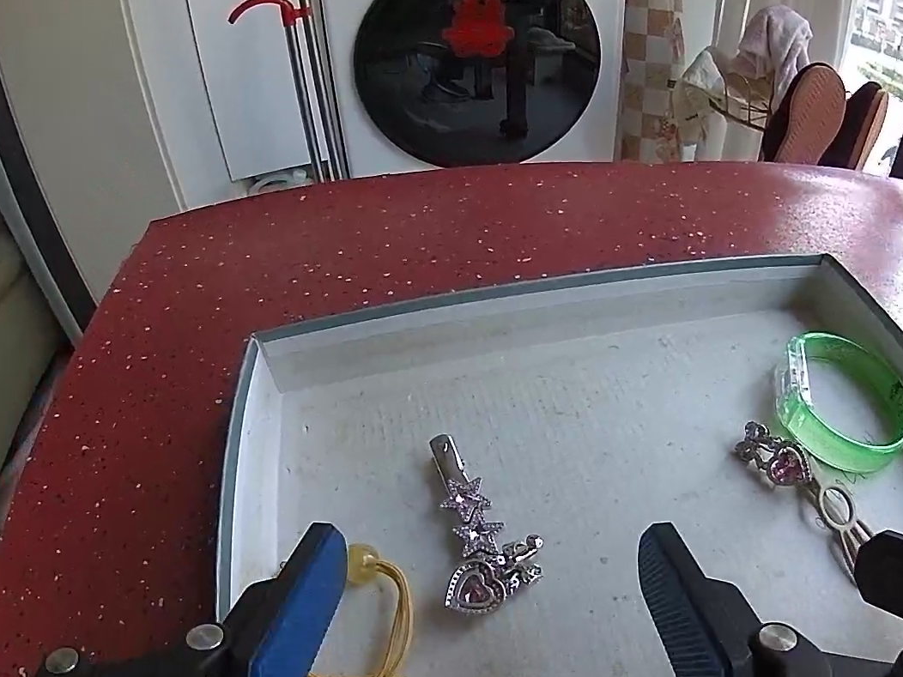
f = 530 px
width of the silver heart pendant located at column 474, row 587?
about 0.017m
From the camera's point of view, is the silver heart pendant located at column 474, row 587 or the washing machine farther away?
the washing machine
